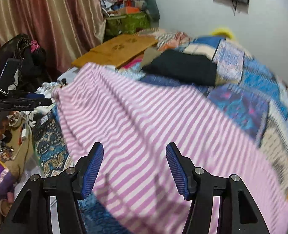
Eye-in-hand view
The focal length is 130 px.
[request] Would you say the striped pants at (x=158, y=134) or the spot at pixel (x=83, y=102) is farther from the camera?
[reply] The spot at pixel (x=83, y=102) is deeper.
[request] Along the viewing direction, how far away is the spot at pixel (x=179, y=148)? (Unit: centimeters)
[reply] That's 20.1 cm.
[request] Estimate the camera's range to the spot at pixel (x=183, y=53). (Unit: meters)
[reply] Roughly 0.458 m.
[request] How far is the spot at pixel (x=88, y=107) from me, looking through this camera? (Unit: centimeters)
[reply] Depth: 26.4 cm.
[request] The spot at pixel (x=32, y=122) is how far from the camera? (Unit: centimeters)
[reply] The camera is 40.6 cm from the spot at pixel (x=32, y=122).
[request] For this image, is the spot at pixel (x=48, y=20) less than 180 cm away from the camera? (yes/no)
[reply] Yes
